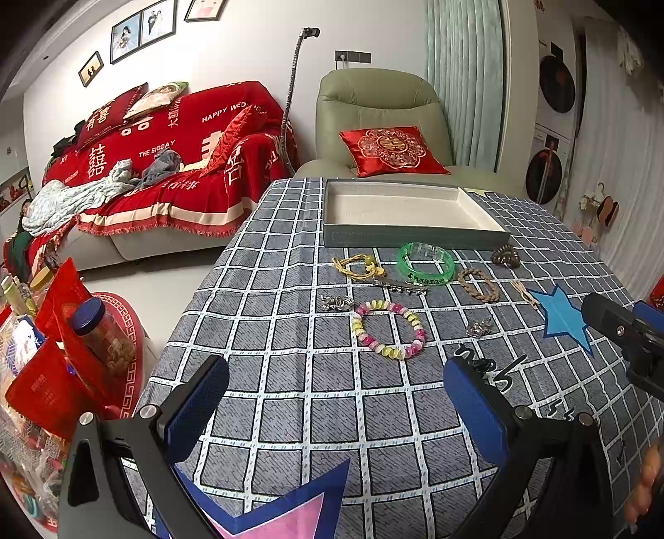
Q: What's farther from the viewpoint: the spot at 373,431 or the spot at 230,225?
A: The spot at 230,225
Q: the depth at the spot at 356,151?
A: 104.4 centimetres
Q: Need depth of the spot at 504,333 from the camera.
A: 22.1 centimetres
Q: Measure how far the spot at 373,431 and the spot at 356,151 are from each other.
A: 113.2 centimetres
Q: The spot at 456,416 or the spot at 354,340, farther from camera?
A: The spot at 354,340
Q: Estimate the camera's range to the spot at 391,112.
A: 116.1 centimetres
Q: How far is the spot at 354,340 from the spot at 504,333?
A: 15.8 centimetres
